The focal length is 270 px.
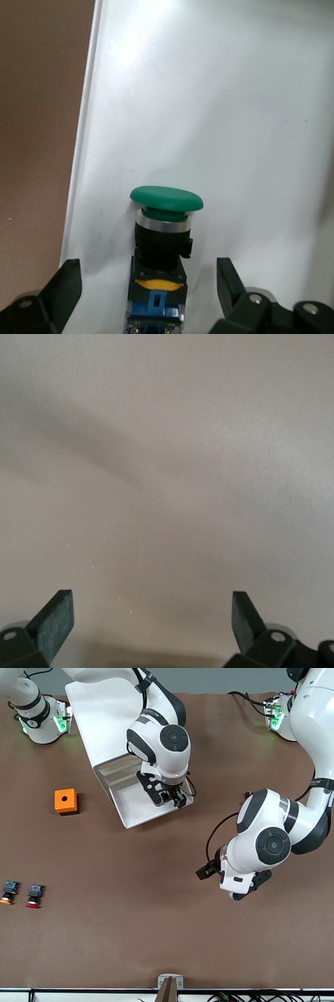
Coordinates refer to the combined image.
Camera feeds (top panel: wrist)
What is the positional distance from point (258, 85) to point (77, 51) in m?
0.154

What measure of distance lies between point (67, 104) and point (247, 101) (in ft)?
0.499

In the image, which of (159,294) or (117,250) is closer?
(159,294)

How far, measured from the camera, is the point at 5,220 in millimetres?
238

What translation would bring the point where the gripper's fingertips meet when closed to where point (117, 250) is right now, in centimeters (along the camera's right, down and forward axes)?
(-1.8, -1.0, -0.3)

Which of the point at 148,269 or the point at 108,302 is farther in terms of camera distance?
the point at 108,302

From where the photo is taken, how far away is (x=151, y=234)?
131 mm

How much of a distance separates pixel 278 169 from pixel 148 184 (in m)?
0.081

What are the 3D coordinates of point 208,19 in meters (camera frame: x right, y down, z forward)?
(0.024, -0.084, 0.153)

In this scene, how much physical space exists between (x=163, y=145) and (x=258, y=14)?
0.307 ft

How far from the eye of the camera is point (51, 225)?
242mm

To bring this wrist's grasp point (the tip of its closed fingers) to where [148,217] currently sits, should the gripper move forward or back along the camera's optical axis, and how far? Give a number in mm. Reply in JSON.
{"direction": "back", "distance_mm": 30}

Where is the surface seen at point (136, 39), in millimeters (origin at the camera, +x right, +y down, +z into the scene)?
(-17, -71, 149)

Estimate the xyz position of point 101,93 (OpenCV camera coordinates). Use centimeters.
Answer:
(-3.7, -4.1, 14.9)

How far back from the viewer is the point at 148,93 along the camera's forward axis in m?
0.153

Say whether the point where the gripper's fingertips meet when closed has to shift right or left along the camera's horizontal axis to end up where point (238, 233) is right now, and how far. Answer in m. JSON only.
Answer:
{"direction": "right", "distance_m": 0.056}

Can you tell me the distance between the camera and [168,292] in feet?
0.434

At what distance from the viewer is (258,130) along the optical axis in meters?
0.162

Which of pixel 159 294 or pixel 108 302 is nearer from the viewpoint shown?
pixel 159 294

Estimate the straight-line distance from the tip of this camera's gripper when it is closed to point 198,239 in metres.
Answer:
0.035

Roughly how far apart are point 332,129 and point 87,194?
0.153 metres

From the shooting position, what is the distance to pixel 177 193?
14.6 cm

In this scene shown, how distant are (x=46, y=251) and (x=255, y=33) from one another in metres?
0.240

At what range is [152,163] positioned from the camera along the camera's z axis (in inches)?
6.18

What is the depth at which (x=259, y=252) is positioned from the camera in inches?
6.70
